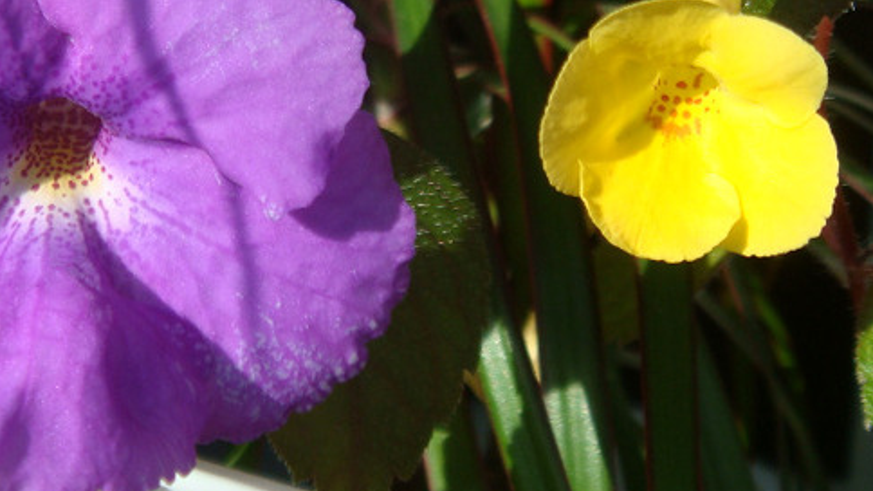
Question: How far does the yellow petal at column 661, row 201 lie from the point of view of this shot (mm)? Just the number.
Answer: 129

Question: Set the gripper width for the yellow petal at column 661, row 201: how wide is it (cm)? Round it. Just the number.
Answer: 1

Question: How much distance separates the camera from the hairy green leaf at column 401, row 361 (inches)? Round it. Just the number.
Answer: 5

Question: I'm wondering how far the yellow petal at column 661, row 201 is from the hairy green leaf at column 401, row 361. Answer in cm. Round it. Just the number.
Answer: 2

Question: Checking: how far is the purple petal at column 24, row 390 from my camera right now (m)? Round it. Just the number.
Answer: 0.11

